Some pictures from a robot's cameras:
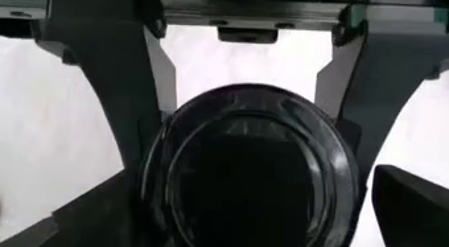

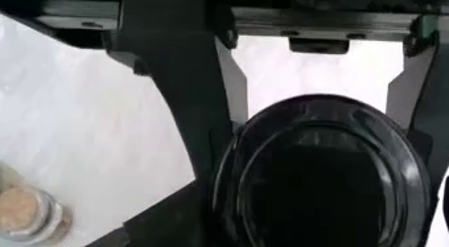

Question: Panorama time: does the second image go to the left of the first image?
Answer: yes

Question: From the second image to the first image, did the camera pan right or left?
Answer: right

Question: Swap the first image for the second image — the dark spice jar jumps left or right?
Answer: right

